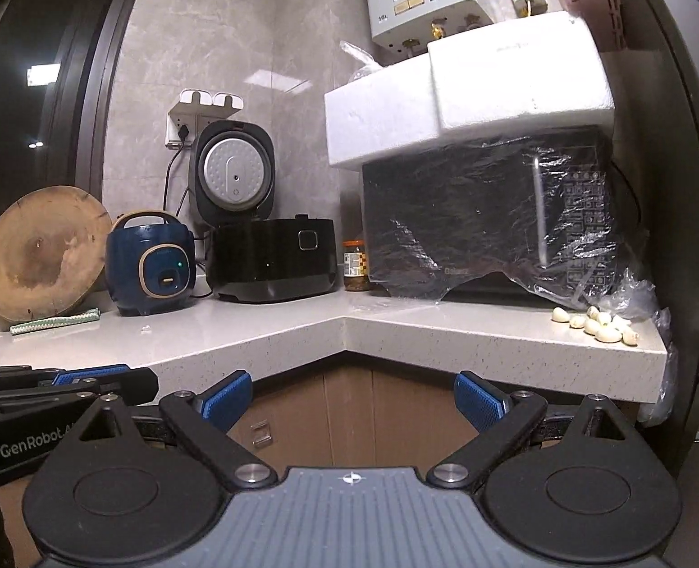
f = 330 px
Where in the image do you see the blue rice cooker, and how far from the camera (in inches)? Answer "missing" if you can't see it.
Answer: 152,269, 23 in
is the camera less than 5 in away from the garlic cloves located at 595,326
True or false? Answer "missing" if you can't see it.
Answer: False.
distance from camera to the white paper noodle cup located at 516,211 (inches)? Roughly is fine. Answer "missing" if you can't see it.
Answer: missing
